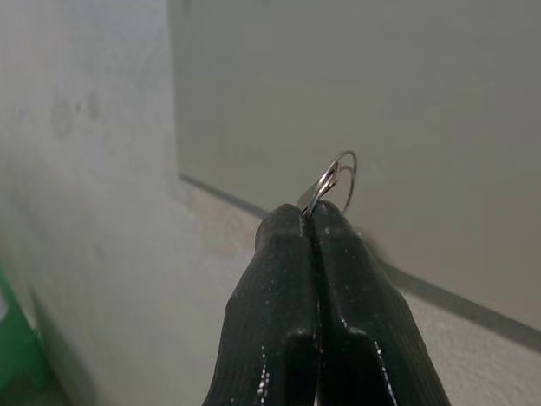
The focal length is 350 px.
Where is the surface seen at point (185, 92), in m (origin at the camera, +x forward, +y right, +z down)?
(0.247, -0.060, -0.077)

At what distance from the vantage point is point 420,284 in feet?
0.508

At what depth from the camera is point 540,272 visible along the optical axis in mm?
120

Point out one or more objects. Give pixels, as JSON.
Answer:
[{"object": "thin metal key ring", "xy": [335, 178]}]

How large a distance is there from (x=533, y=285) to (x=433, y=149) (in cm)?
5.8

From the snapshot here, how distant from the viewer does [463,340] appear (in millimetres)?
149

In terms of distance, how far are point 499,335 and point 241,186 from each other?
157mm

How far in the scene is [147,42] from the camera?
0.866 ft

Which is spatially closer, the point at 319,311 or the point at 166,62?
the point at 319,311

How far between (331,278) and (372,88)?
0.103 m

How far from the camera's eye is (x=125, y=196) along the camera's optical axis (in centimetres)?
37.7

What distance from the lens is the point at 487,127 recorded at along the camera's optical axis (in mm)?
118

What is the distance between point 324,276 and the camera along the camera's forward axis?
0.221 ft

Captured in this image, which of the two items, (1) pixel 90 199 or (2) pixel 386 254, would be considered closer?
(2) pixel 386 254

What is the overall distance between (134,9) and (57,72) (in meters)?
0.229

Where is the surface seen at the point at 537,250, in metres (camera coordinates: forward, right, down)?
(0.118, 0.090, 0.016)

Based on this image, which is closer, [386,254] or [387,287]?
[387,287]

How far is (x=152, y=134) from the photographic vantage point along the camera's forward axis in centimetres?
29.9
